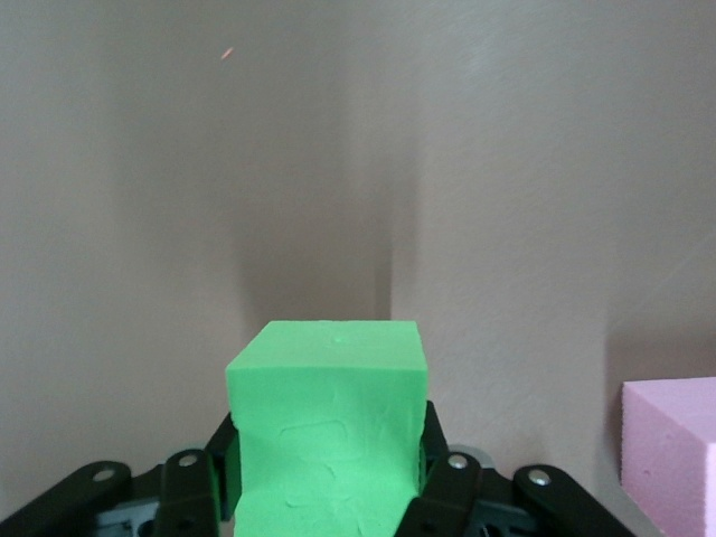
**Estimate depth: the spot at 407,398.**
It's 4.9 in away.

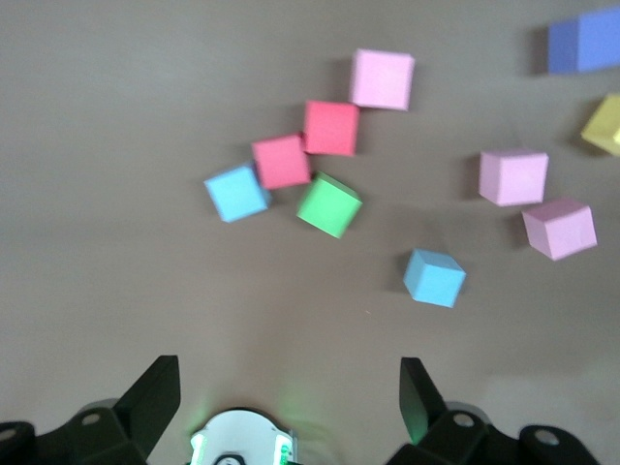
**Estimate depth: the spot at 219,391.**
It's 26.9 in away.

